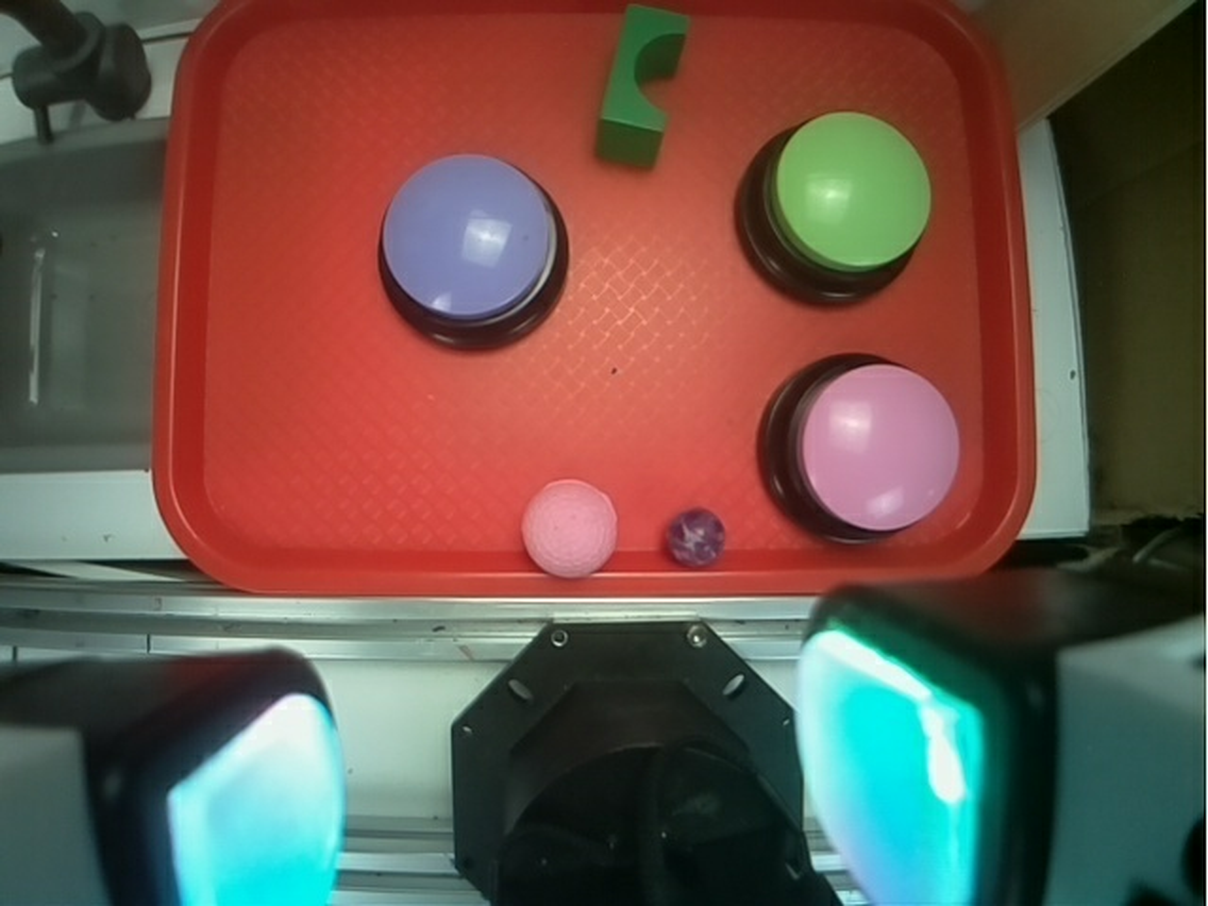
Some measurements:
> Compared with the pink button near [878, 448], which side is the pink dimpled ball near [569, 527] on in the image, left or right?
Left.
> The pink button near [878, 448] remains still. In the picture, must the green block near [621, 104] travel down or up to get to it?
Down.
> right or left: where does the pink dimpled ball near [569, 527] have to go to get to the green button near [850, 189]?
Right.
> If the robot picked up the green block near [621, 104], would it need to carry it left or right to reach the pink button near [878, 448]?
Right.
